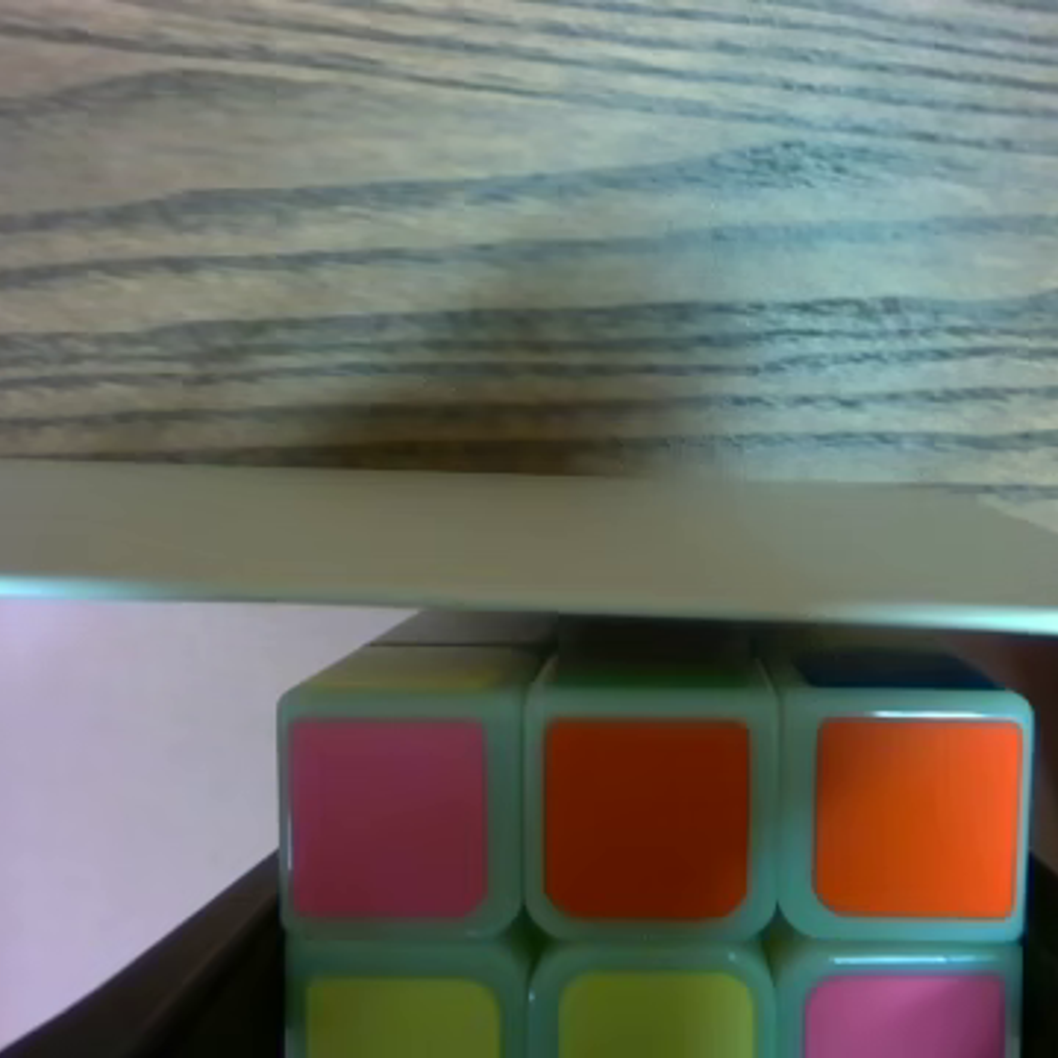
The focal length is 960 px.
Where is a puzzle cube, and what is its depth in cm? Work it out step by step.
Location: (401, 724)
Edge pixels: (283, 792), (518, 792)
Size in the image = 518 − 283 = 235 px
True size ≈ 1.7 cm
Depth = focal length × true size ÷ size in the image = 960 × 1.7 ÷ 235 = 6.9 cm
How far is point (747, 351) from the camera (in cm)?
15.8
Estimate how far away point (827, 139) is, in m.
0.153
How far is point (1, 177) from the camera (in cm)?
15.4
